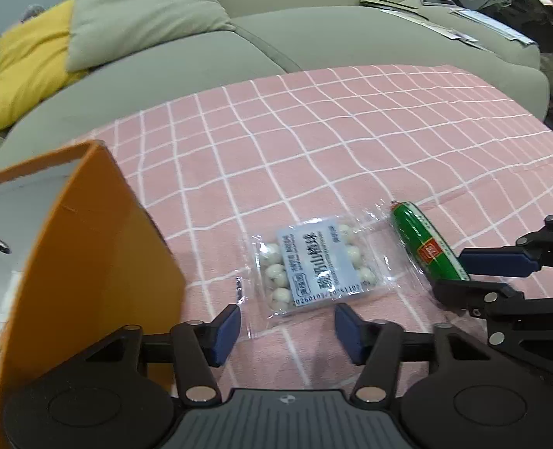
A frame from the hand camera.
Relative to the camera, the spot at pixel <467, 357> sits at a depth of 7 centimeters.
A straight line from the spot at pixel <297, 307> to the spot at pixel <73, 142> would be 40 centimeters long.
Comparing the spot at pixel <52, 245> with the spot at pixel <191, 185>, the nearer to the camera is the spot at pixel <52, 245>.
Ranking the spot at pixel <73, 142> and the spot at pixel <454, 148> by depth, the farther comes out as the spot at pixel <73, 142>.
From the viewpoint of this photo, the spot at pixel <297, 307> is 16 centimeters away.
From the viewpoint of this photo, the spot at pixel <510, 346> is 8 centimeters away.
